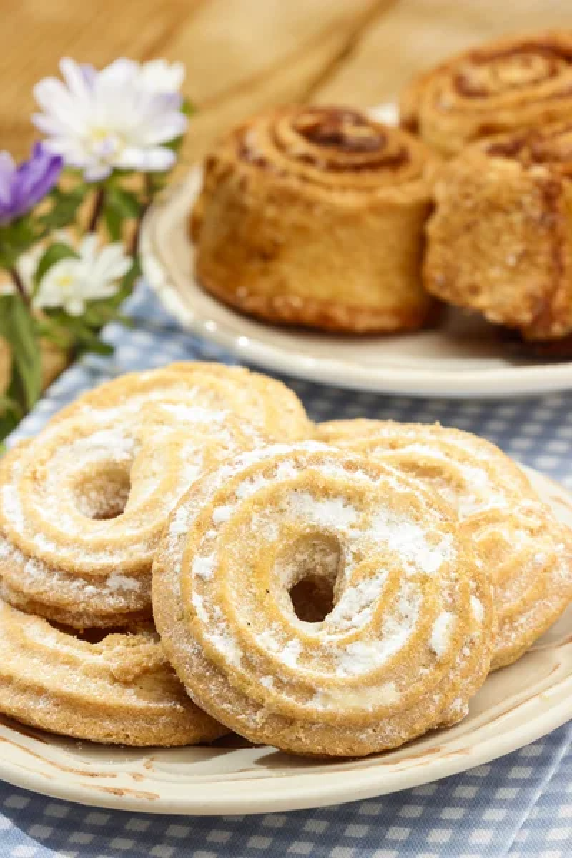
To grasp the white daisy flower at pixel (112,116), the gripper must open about 1.5 inches.
